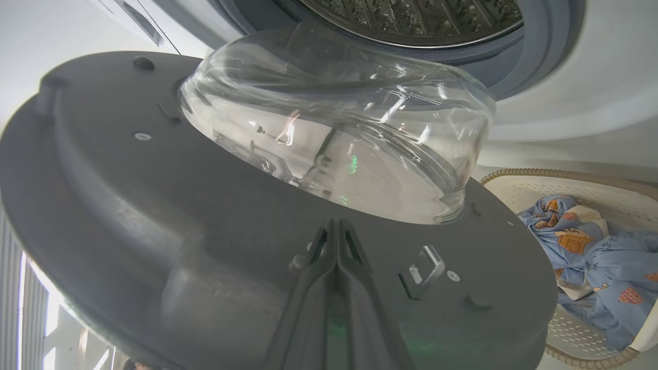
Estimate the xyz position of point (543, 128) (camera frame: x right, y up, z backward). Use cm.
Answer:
(23.5, 6.2, -27.3)

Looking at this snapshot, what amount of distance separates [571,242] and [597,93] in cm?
27.8

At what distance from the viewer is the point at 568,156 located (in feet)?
1.005

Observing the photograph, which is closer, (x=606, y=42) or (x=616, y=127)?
(x=606, y=42)

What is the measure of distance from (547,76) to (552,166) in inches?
9.39

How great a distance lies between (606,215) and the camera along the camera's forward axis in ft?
1.188

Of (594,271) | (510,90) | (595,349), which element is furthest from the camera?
(595,349)

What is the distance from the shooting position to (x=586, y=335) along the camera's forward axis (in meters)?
0.360

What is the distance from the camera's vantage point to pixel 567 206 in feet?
1.271

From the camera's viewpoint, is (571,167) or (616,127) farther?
(571,167)

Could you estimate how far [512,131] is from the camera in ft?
1.027

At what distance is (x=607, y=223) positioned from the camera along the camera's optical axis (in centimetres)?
36.0

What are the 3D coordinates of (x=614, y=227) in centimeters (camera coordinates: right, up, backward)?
(41.4, -6.2, -35.2)

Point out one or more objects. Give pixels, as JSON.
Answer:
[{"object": "glass bowl", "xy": [334, 128]}, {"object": "drum", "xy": [421, 20]}]

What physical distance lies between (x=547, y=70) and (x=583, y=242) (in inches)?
12.29

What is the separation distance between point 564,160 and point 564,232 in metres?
0.115

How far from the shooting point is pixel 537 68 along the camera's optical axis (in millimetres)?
182

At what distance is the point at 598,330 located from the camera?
0.334 meters
